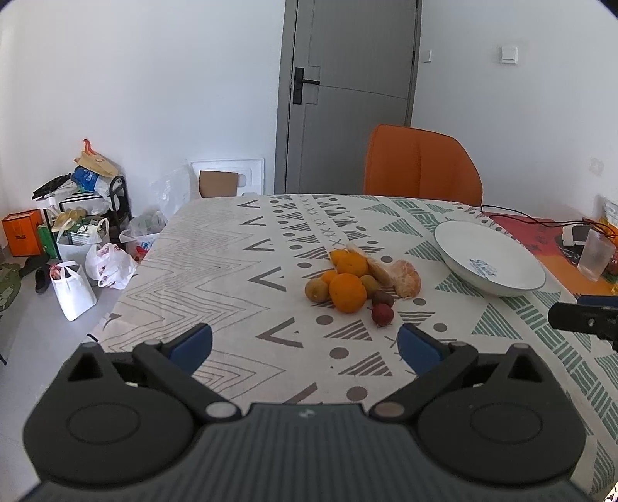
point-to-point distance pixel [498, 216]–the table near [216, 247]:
704mm.
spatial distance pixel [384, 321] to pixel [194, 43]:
1766mm.
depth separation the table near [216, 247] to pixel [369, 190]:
402mm.
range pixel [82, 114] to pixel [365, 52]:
1844mm.
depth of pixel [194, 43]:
1225mm.
